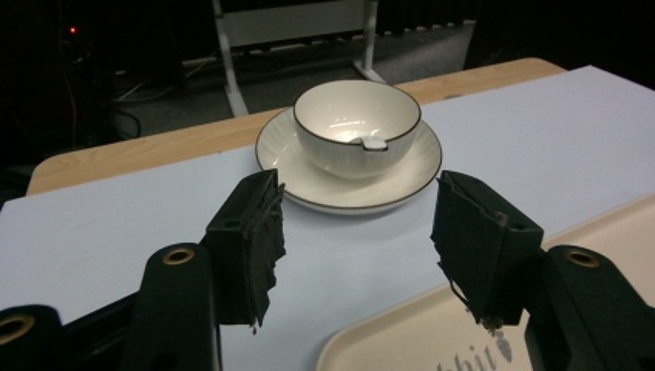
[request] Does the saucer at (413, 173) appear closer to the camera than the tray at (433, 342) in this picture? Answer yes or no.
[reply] No.
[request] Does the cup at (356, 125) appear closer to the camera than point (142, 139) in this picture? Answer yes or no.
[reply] Yes.
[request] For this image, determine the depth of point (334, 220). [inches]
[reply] 11.8 in or so.
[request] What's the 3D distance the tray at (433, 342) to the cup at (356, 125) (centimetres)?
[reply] Close to 21.5 cm.
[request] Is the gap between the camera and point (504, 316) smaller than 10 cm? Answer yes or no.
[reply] Yes.
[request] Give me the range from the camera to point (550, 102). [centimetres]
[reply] The camera is 45.3 cm from point (550, 102).
